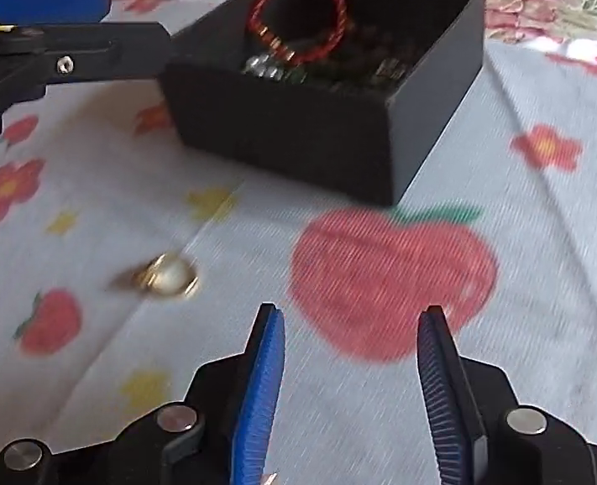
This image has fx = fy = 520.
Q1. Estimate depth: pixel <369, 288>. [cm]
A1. 19.2 cm

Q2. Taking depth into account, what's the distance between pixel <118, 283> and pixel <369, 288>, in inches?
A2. 4.2 in

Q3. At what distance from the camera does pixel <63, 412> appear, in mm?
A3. 175 mm

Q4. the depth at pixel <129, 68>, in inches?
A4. 5.9 in

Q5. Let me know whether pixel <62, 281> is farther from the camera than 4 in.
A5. yes

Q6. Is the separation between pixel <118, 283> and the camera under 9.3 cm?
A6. no

